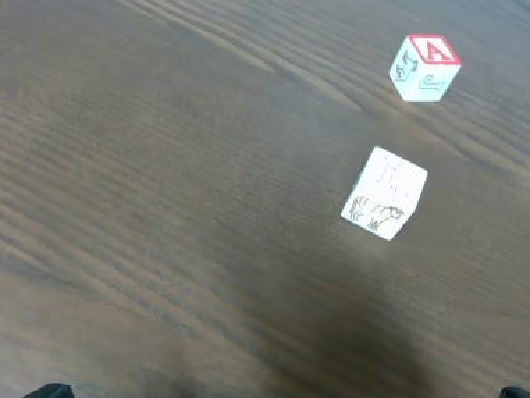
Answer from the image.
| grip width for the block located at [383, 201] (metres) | 0.032 |
